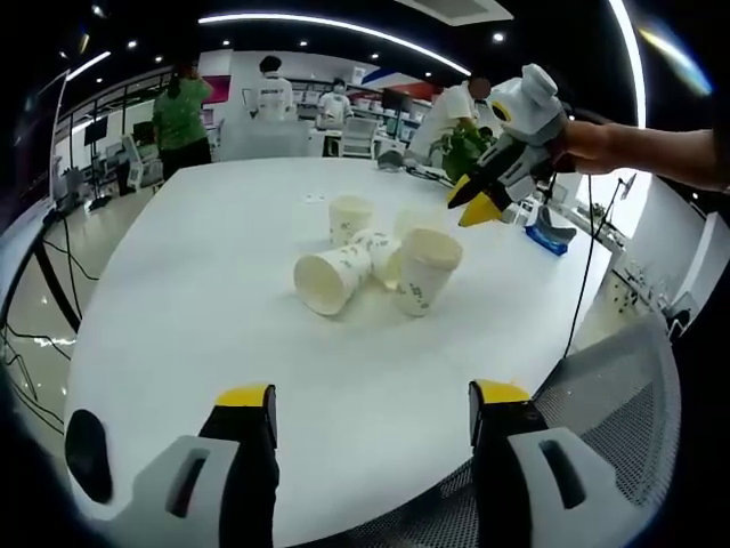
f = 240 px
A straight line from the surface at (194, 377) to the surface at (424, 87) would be 535.9 centimeters long.
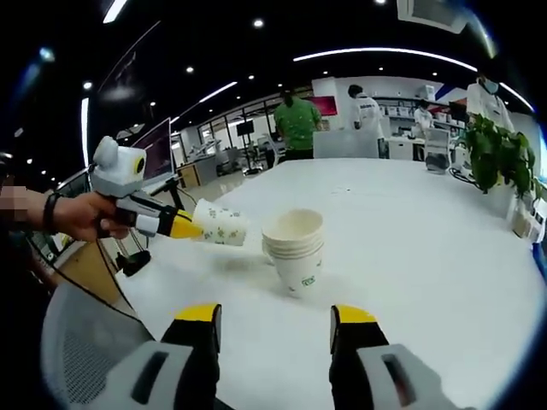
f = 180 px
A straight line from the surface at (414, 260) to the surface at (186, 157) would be 539.4 centimeters long.
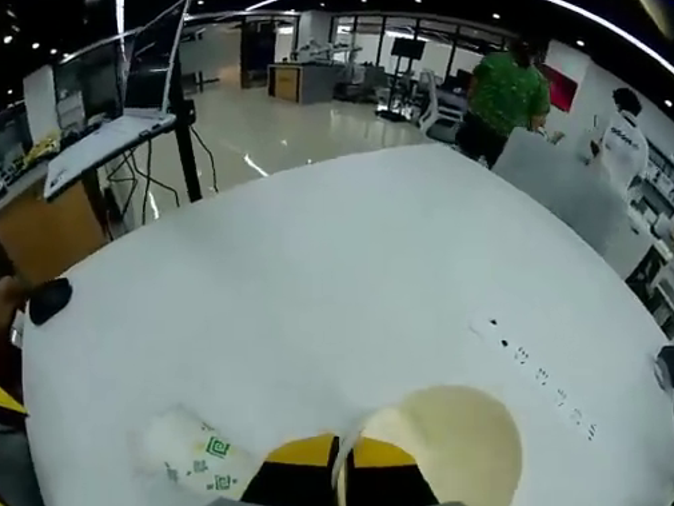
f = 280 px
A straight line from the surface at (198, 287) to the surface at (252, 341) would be 11.0 centimeters long.
